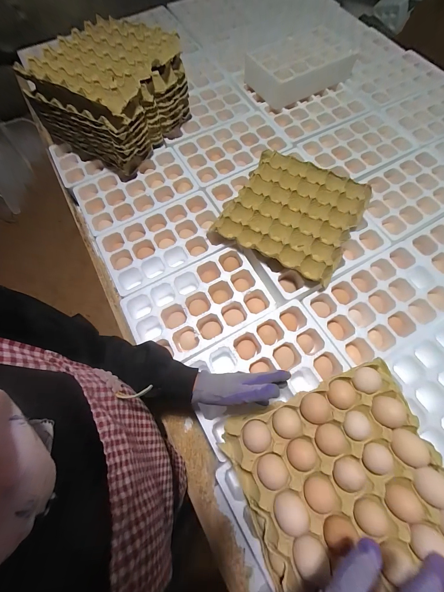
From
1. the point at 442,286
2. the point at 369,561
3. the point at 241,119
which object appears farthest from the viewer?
the point at 241,119

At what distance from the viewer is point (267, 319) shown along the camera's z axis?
1.696ft

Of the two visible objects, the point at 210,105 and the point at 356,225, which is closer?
the point at 356,225

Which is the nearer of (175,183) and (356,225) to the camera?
(356,225)

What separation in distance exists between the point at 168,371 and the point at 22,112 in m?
2.409

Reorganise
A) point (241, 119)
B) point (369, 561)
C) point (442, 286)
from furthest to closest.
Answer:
point (241, 119) > point (442, 286) > point (369, 561)

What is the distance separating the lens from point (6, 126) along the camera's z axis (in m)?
1.820

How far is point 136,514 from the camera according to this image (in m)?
0.220

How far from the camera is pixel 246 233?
56.6cm

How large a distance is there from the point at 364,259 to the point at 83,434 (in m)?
0.661

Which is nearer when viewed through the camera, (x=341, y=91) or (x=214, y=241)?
(x=214, y=241)

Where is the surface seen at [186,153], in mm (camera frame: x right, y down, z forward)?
(-102, -410, 712)

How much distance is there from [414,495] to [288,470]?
16.8 centimetres

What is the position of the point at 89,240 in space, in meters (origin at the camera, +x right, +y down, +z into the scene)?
(-0.365, -0.153, 0.683)

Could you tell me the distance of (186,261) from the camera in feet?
1.878

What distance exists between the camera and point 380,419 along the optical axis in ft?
1.226

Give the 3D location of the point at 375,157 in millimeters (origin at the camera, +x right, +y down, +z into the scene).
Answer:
(432, -390, 696)

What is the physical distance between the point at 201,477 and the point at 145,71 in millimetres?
912

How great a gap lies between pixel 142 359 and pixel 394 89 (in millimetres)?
1117

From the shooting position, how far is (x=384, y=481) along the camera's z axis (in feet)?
1.159

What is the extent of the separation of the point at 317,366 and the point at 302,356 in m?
0.051

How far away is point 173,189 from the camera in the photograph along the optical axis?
2.174 ft

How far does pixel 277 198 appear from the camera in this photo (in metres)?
0.606
